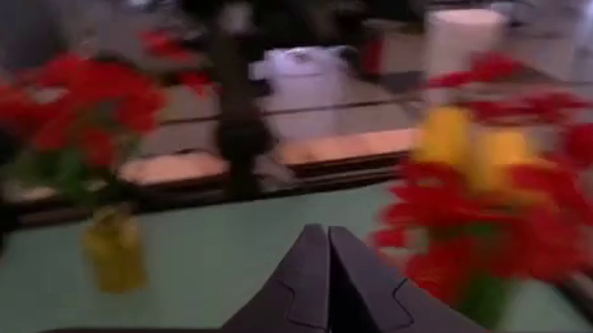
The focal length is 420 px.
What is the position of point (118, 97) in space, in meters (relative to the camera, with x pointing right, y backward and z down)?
(-0.159, -0.373, -0.062)

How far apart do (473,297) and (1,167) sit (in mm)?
376

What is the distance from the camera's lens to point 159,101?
38.9cm

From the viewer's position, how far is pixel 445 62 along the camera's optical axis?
292.2 centimetres

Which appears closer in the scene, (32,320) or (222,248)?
(32,320)

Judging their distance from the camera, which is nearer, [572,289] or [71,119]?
[71,119]

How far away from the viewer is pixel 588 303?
0.514 meters

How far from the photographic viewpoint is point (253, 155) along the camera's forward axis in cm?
64.4

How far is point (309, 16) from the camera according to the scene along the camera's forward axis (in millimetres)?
314

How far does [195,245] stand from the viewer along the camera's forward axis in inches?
22.96

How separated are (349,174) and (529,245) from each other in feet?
1.688

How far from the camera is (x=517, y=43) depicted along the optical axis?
13.468ft

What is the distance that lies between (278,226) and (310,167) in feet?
0.520

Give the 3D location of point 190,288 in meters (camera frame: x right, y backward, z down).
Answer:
(-0.133, -0.524, 0.153)

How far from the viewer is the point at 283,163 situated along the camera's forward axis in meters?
0.749

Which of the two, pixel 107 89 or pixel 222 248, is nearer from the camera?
pixel 107 89

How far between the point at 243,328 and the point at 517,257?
206 mm

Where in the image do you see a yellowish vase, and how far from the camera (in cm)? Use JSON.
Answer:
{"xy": [113, 251], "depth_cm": 48.2}
